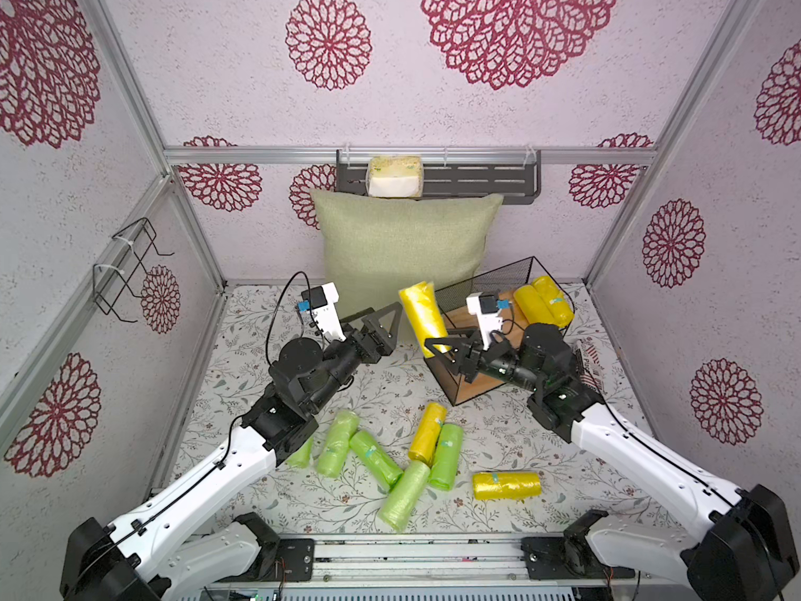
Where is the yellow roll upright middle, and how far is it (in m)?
(431, 417), 0.909 m
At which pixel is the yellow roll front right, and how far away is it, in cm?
(492, 485), 80.9 cm
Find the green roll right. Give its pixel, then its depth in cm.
(448, 446), 86.3 cm
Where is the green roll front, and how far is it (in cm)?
(401, 503), 79.5 cm
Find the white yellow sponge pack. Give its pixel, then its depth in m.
(388, 176), 0.921 m
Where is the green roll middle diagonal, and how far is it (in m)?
(371, 454), 0.844 m
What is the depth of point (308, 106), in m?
0.877
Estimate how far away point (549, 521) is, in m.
0.806
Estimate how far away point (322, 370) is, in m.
0.503
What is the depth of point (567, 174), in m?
1.007
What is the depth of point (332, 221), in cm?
87.7
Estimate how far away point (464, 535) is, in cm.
79.2
